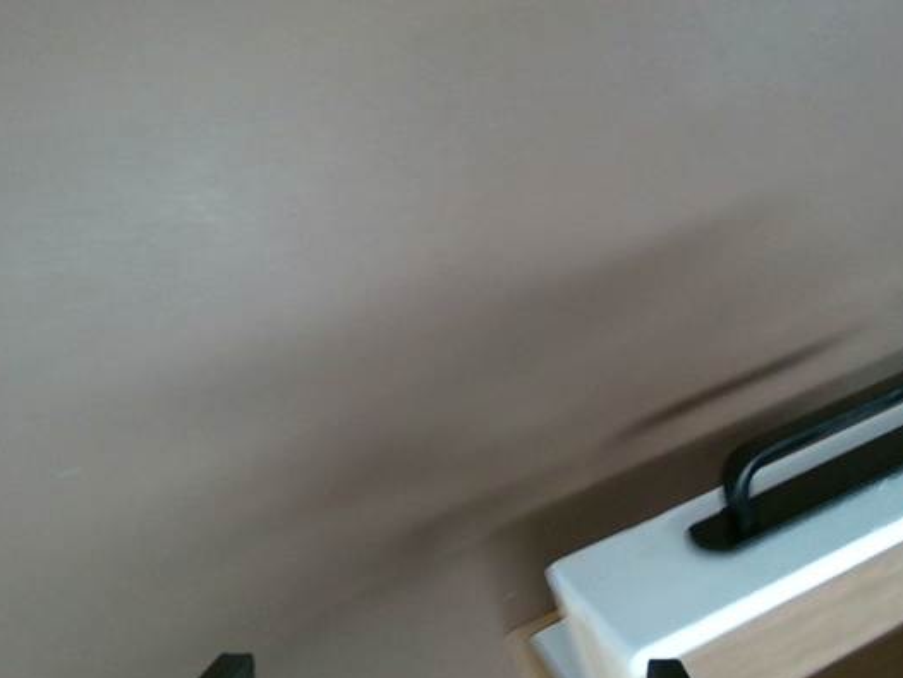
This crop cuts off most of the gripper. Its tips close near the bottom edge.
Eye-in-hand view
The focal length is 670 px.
The left/right gap between the gripper fingers and the handle measures 0.183 m to the right.
The photo places the handle at a depth of 0.285 m.
